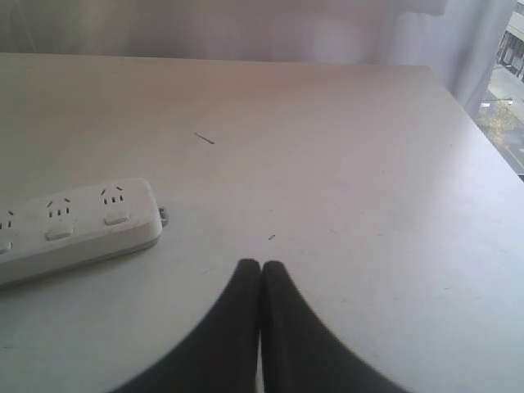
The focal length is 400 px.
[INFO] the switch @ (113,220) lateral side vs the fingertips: Left.
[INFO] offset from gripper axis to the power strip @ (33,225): Left: 16.3 cm and down: 6.5 cm.
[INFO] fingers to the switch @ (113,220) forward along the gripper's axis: 17.1 cm.
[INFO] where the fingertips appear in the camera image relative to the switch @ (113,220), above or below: Below.
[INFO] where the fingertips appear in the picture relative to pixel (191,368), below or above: Above.
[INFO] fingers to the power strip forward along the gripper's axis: 16.8 cm.
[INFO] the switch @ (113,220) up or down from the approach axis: Down.
